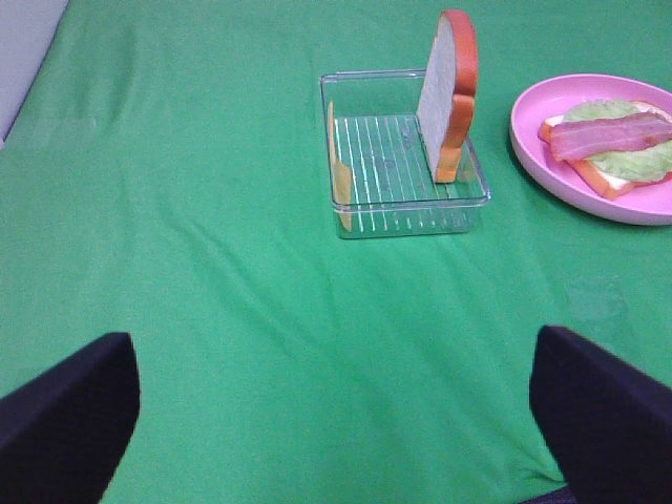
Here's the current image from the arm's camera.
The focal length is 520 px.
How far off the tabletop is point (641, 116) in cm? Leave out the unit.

3.5

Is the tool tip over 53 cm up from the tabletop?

No.

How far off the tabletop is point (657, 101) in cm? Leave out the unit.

2.5

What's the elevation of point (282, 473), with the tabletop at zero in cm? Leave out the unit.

0.0

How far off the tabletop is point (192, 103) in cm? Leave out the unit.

0.0

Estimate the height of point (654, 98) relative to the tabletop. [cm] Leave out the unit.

2.6

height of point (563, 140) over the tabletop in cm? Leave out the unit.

3.5

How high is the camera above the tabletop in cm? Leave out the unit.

36.0

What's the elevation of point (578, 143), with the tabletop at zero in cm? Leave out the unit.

3.7

